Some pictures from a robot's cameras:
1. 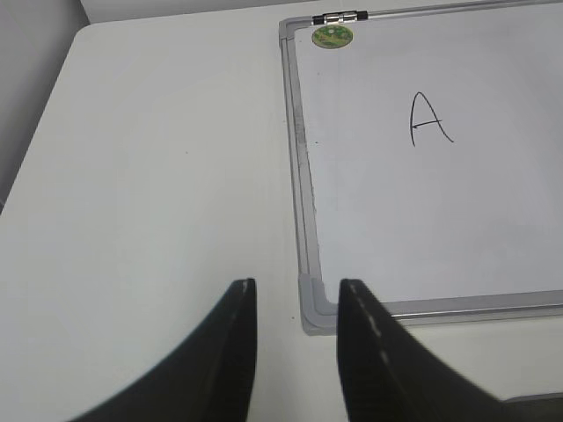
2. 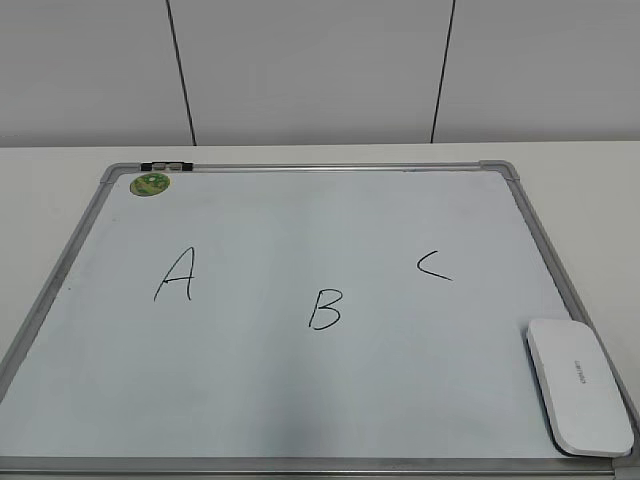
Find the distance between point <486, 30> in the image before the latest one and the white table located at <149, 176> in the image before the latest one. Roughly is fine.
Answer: In the real scene, point <486, 30> in the image before the latest one and the white table located at <149, 176> in the image before the latest one are separated by 46 cm, point to point.
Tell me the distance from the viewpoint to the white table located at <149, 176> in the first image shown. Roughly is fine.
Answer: The white table located at <149, 176> in the first image shown appears at a camera distance of 47 cm.
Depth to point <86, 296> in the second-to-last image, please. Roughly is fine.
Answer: From where the picture was taken, point <86, 296> in the second-to-last image is about 39 cm away.
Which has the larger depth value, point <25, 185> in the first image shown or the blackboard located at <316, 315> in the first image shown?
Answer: Between point <25, 185> in the first image shown and the blackboard located at <316, 315> in the first image shown, the more distant from the lens is point <25, 185> in the first image shown.
